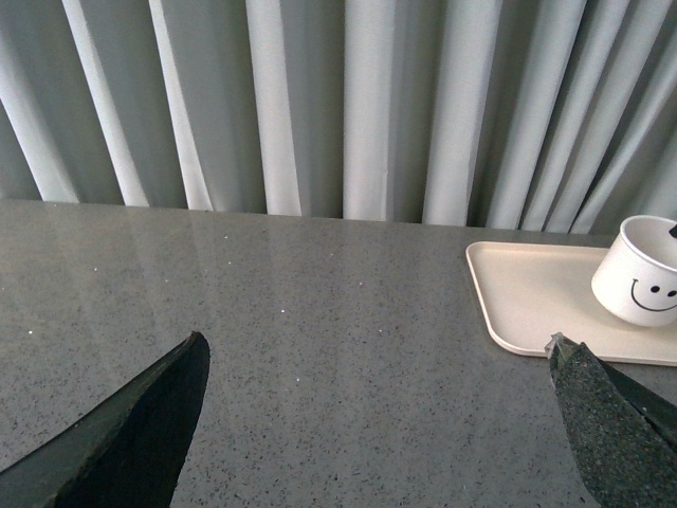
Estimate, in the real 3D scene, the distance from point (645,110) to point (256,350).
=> Around 58.3 centimetres.
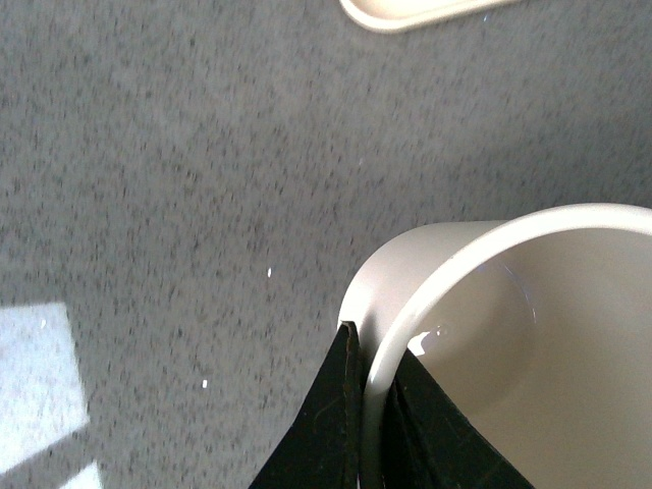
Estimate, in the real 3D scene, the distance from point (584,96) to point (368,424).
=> Around 26.9 centimetres.
